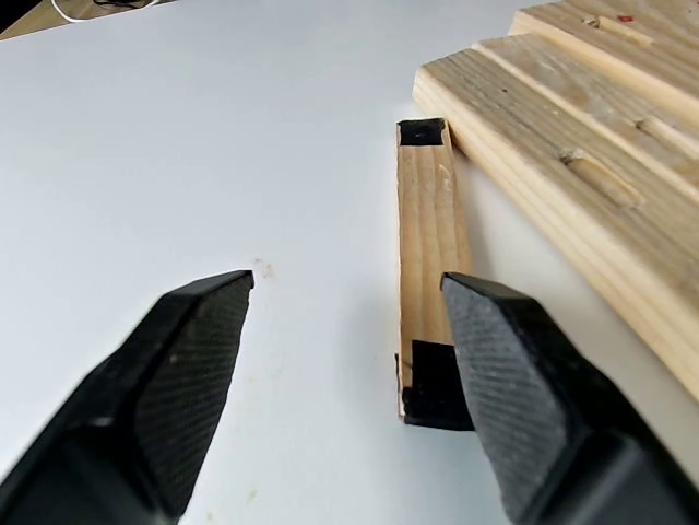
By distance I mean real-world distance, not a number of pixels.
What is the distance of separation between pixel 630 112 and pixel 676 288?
9.1cm

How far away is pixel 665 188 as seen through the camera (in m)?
0.116

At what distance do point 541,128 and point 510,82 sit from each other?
38 mm

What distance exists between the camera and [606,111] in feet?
0.467

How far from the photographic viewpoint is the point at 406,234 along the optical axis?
137 mm

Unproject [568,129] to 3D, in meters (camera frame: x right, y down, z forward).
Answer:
(0.093, -0.059, 0.139)

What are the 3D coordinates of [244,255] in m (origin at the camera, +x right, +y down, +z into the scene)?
(-0.045, -0.007, 0.143)

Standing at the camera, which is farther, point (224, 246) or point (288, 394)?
point (224, 246)

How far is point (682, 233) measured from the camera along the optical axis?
10.4cm

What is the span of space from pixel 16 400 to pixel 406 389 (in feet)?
0.433

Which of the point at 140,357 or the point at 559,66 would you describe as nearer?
the point at 140,357

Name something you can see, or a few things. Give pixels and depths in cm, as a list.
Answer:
- stick (426, 218): 14.1 cm

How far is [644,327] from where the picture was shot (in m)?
0.103

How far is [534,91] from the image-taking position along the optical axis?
0.513ft

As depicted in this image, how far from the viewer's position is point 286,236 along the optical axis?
0.147 meters

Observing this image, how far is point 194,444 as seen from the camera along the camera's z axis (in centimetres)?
6.7

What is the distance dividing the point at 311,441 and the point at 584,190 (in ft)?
0.416

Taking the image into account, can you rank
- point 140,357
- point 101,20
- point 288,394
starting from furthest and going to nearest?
point 101,20, point 288,394, point 140,357
